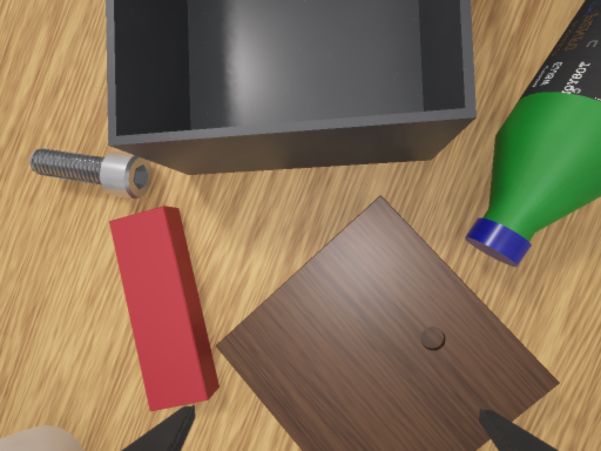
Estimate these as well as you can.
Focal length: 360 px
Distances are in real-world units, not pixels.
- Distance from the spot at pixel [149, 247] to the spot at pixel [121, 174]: 5.0 cm
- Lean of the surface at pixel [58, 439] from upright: 12°
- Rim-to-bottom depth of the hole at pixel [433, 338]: 0.4 cm
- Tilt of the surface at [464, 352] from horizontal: 0°
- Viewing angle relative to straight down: 8°
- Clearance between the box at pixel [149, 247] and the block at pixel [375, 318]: 2.0 cm
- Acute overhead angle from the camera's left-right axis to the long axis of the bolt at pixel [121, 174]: 10°
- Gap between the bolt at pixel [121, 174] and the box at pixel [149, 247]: 1.1 cm
